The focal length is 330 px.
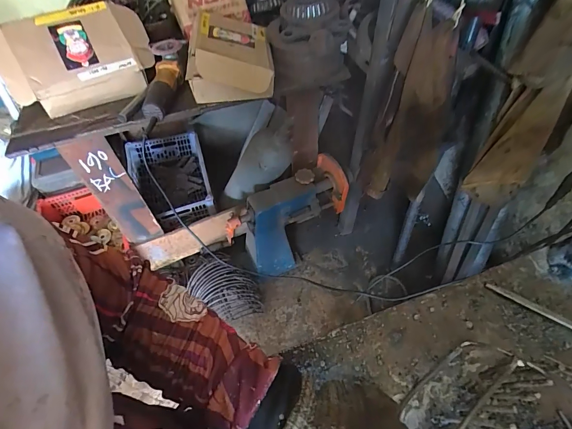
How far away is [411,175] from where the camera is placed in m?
1.05

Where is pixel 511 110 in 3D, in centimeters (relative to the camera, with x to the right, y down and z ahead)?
(54.2, -25.1, 78.7)

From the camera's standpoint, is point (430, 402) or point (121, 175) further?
point (121, 175)

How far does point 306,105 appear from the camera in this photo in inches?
42.04

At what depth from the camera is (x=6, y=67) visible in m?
0.78

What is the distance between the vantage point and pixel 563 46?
0.64m

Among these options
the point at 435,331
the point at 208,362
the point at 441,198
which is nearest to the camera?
the point at 208,362

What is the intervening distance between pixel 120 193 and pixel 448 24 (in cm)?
96.7

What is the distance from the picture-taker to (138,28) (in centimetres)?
85.8

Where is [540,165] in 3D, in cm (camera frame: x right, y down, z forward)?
(73.9, -14.3, 94.7)

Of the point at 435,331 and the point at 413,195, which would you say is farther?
the point at 413,195

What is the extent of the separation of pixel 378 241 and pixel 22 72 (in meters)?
1.30

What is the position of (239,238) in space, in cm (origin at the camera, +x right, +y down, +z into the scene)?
(-19.8, 10.2, 139.1)

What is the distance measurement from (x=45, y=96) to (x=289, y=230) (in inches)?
31.97

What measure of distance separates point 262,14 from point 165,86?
16.09 inches

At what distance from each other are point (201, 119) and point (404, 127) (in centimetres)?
105.5

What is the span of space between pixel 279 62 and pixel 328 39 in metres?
0.15

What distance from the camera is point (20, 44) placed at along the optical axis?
744 millimetres

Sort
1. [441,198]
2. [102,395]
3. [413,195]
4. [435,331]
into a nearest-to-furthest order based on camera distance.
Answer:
[102,395]
[435,331]
[413,195]
[441,198]

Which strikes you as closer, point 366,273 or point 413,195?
point 413,195

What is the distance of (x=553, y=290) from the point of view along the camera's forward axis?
425 mm

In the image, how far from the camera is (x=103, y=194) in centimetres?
99.9

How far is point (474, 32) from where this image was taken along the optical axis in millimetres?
849
